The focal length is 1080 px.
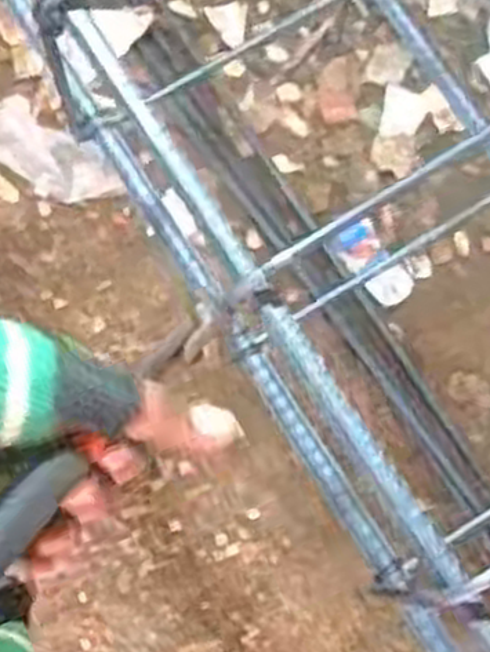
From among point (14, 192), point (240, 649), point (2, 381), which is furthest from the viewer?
point (14, 192)

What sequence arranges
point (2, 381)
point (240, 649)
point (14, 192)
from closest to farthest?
point (2, 381) < point (240, 649) < point (14, 192)

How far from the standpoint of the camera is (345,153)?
1466 millimetres

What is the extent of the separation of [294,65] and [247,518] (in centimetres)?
61.9

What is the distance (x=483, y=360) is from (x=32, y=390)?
3.650 ft

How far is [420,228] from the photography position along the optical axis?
1432 mm

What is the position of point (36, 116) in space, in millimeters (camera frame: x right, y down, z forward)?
(-273, -274, 1412)

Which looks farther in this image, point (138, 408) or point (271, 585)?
point (271, 585)

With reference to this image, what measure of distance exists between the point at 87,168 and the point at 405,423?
524 millimetres

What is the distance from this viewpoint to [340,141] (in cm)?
147.2

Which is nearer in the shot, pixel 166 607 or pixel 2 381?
pixel 2 381

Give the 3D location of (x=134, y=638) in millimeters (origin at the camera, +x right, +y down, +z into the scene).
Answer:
(-130, 368, 1257)

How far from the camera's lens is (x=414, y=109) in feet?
4.803

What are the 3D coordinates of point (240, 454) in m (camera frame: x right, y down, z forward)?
(-0.005, 0.154, 1.294)

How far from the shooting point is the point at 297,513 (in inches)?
50.83

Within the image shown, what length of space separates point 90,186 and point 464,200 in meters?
0.481

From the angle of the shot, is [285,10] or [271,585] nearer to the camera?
[271,585]

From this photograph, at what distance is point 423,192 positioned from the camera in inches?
56.68

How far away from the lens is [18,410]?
36.8 centimetres

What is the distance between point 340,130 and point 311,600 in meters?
0.625

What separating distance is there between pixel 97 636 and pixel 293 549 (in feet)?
0.828

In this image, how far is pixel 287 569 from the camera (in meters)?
1.281

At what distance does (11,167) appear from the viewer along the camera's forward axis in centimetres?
139.7
